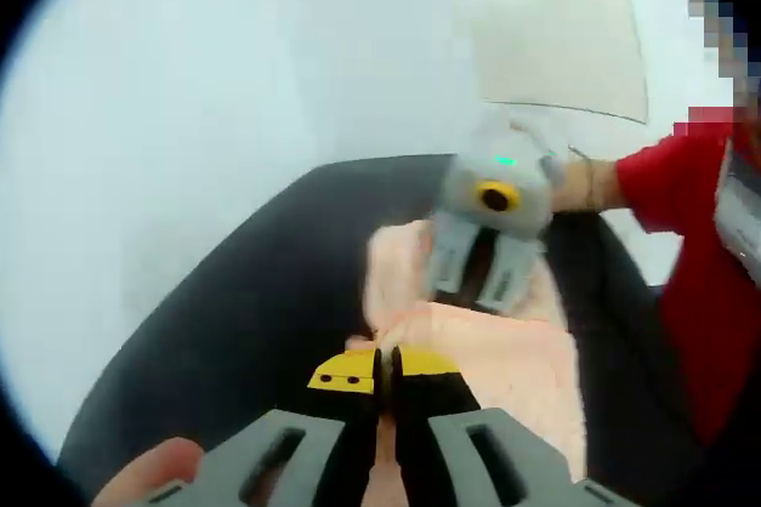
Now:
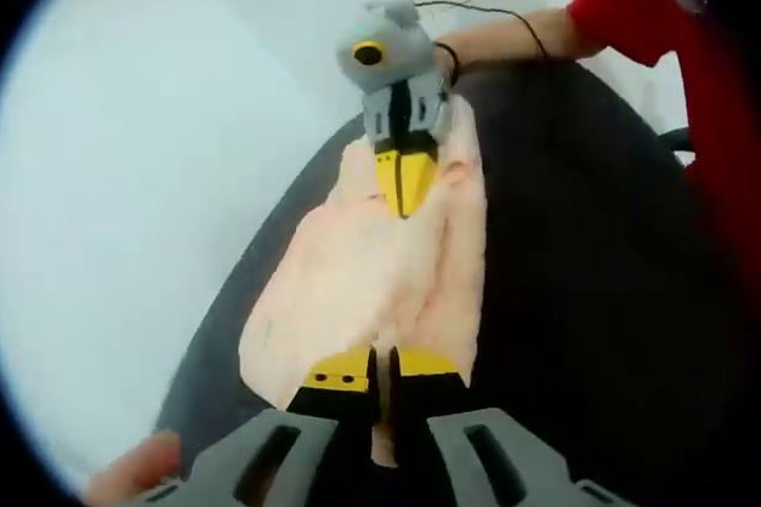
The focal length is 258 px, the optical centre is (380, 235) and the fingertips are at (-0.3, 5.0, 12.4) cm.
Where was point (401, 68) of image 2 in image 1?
[515, 226]
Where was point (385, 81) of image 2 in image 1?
[482, 222]
